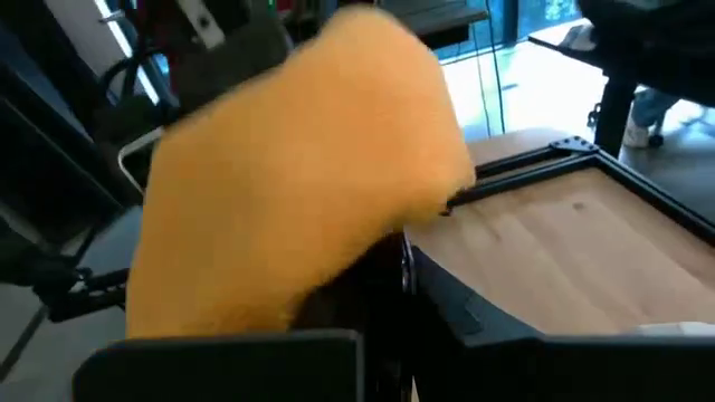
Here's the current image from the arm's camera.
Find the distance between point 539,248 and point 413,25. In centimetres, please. 66.4
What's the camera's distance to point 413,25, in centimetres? 93.0
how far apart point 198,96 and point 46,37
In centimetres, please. 37.7
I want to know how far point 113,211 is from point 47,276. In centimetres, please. 244.2
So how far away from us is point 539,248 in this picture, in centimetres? 54.0
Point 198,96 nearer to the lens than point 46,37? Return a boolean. true
